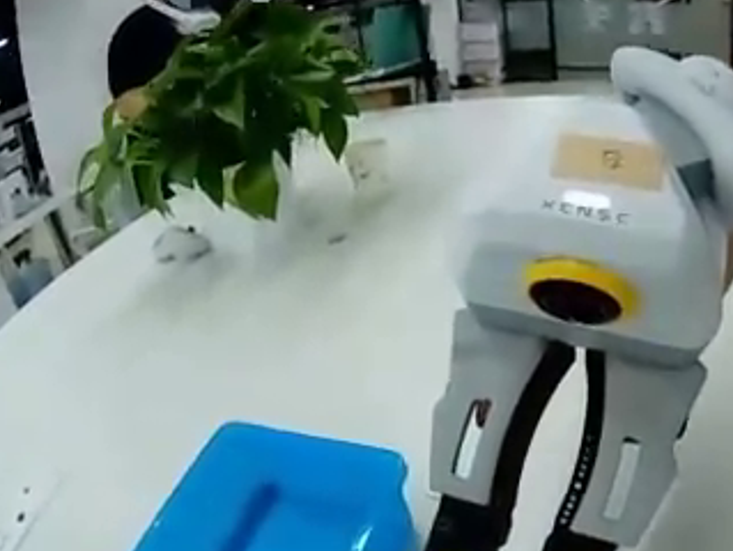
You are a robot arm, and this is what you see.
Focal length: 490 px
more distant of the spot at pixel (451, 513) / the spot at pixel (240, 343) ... spot at pixel (240, 343)
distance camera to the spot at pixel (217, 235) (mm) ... 793
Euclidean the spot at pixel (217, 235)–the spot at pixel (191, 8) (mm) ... 965
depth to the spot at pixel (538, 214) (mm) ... 100
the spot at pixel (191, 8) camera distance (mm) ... 1285
